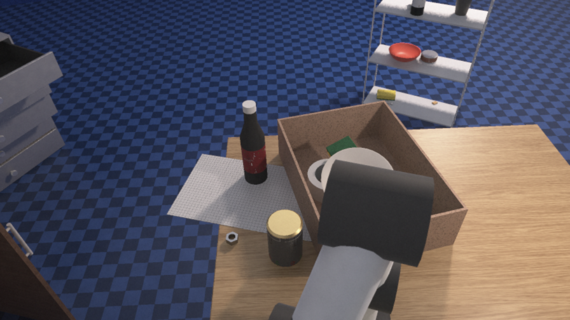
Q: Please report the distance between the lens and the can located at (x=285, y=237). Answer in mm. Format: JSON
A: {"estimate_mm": 810}
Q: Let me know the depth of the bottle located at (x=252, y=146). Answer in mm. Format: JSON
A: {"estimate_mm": 974}
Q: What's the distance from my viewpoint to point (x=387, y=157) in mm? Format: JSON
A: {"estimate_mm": 1126}
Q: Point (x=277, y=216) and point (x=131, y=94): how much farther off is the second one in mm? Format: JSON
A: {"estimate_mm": 1664}
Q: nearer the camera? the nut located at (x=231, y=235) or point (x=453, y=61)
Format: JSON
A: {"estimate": "nut located at (x=231, y=235)"}
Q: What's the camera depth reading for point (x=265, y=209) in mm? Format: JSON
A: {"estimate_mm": 1000}
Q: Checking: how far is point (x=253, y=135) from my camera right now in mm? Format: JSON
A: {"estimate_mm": 961}
